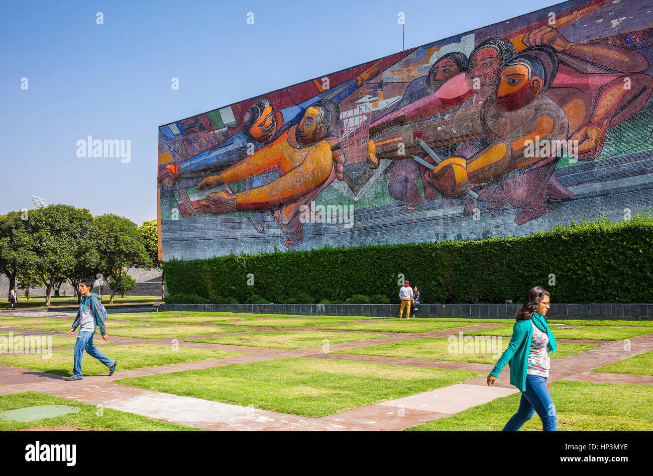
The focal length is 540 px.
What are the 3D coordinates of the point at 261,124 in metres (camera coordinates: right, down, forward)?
(-4.29, -7.55, 35.75)

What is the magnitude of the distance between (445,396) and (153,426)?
395cm

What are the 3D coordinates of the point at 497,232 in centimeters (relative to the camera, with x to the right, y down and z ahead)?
(785, -25, 2473)

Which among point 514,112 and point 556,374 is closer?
point 556,374

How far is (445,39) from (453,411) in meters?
24.0

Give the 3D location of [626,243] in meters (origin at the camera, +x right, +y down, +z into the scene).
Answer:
(11.11, 0.20, 19.89)

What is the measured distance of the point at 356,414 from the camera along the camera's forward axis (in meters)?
6.69

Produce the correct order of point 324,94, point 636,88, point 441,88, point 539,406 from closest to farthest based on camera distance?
point 539,406
point 636,88
point 441,88
point 324,94

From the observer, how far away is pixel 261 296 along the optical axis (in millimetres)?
33875

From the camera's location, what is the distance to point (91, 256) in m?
48.7

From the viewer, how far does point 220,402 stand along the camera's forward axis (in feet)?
24.4

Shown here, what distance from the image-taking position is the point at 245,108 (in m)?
36.9

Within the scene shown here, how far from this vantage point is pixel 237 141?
122ft

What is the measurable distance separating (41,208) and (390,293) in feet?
126

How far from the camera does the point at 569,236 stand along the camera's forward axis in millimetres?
21406

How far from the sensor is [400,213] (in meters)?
28.4

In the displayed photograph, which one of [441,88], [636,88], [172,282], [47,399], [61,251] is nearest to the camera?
[47,399]

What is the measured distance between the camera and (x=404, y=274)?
1060 inches

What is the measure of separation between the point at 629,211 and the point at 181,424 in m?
20.7

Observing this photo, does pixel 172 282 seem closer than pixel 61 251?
Yes

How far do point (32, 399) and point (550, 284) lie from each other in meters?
19.4

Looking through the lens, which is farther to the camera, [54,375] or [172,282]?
[172,282]

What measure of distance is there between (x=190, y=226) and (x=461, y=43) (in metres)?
23.2
